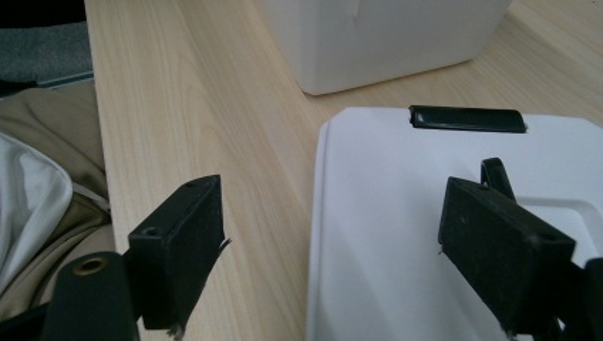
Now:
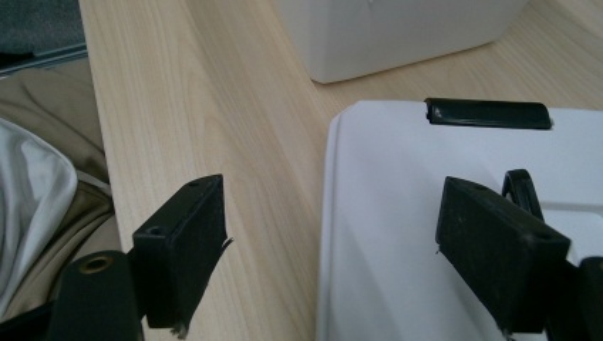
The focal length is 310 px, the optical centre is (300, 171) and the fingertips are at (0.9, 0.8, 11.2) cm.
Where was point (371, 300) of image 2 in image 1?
[361, 294]
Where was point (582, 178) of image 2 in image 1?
[558, 175]
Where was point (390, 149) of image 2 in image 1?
[377, 151]
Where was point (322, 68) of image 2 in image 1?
[312, 80]
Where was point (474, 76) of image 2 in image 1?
[454, 89]
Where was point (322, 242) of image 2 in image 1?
[312, 240]
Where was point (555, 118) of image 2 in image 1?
[529, 123]
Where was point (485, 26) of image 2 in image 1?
[462, 44]
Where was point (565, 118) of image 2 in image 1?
[539, 123]
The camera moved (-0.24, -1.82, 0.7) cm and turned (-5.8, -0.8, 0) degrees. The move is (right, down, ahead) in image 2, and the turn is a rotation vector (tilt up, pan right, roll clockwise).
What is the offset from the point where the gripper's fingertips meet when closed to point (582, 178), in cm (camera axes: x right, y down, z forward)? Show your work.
Match in image 1: (558, 175)
Lens distortion: small
With the camera's turn undone = (558, 175) rotated by (5.8, 0.8, 0) degrees = (566, 143)
Parallax in y = 143 - 178 = -35 px
Pixels from centre = 143 - 171 = -28 px
Depth = (focal length · move down - pixels from centre · move ahead) / parallax = (310 · (-1.82) - (-28) · 0.7) / (-35) = (-564.2 - (-19.6)) / (-35) = -544.6 / (-35) = 15.6 cm
Right of the camera ≈ 14.4 cm
Down from the camera ≈ 0.3 cm
Offset = (right, down, depth) - fingertips = (14.4, 0.3, 15.6) - (0.9, 0.8, 11.2) = (13.5, -0.5, 4.4) cm
Between the fingers? no
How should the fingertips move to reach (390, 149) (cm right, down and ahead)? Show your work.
Match in image 1: (377, 151)
Lens distortion: small
With the camera's turn undone = (377, 151) rotated by (5.8, 0.8, 0) degrees = (383, 119)
Parallax in y = 119 - 149 = -30 px
Pixels from centre = 119 - 171 = -52 px
Depth = (focal length · move down - pixels from centre · move ahead) / parallax = (310 · (-1.82) - (-52) · 0.7) / (-30) = (-564.2 - (-36.4)) / (-30) = -527.8 / (-30) = 17.6 cm
Right of the camera = (x - centre x) · depth / focal length = (390 - 300) · 17.6 / 310 = 5.1 cm
Down from the camera = (y - centre y) · depth / focal length = (149 - 171) · 17.6 / 310 = -1.2 cm
Offset = (right, down, depth) - fingertips = (5.1, -1.2, 17.6) - (0.9, 0.8, 11.2) = (4.2, -2.0, 6.4) cm
Between the fingers? no
